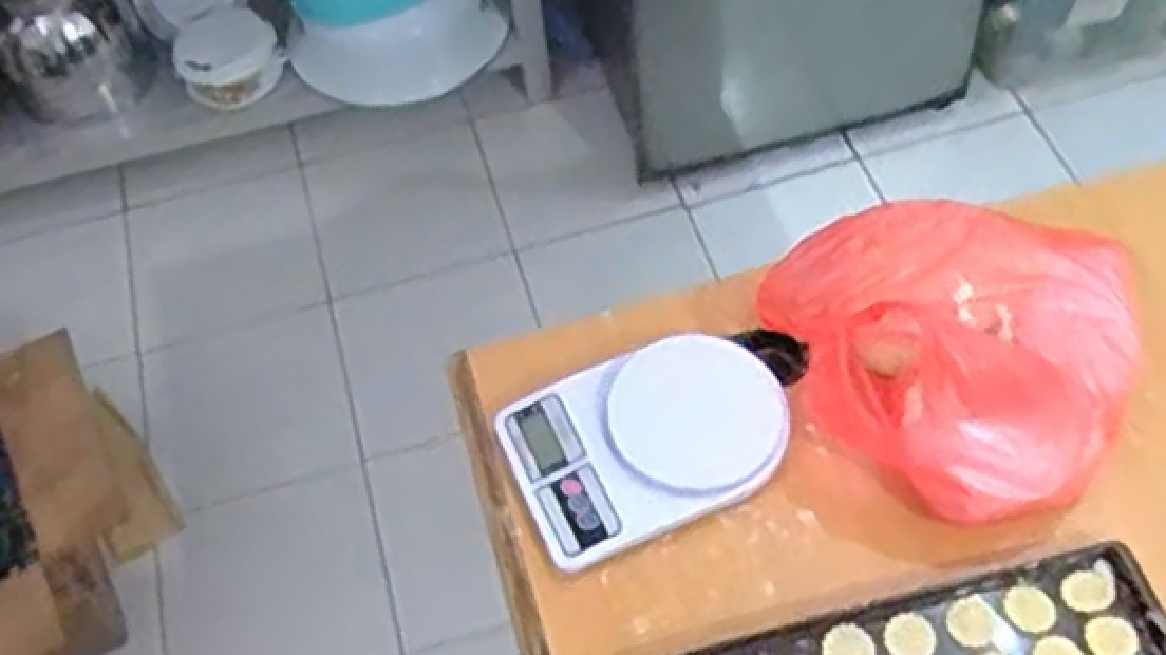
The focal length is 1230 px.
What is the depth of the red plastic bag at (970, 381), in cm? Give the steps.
Edge pixels: (758, 316), (1135, 316)
Actual span: about 26.2 cm
Apparent span = 1135 - 758 = 377 px
Distance = focal length * actual span / apparent span = 1230 * 26.2 / 377 = 85.5 cm
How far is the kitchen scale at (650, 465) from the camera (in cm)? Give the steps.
Edge pixels: (517, 489), (806, 364)
Actual span: about 22.3 cm
Apparent span = sqrt((806 - 517)^2 + (489 - 364)^2) = 315 px
Distance = focal length * actual span / apparent span = 1230 * 22.3 / 315 = 87.1 cm
